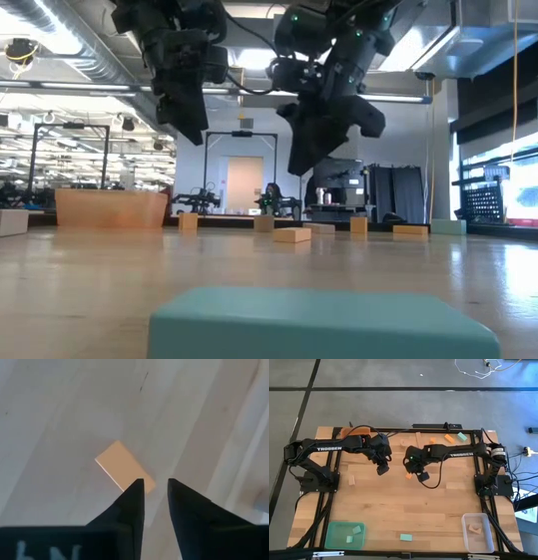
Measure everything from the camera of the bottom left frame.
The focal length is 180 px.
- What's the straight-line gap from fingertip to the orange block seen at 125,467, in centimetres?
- Approximately 7.5 centimetres
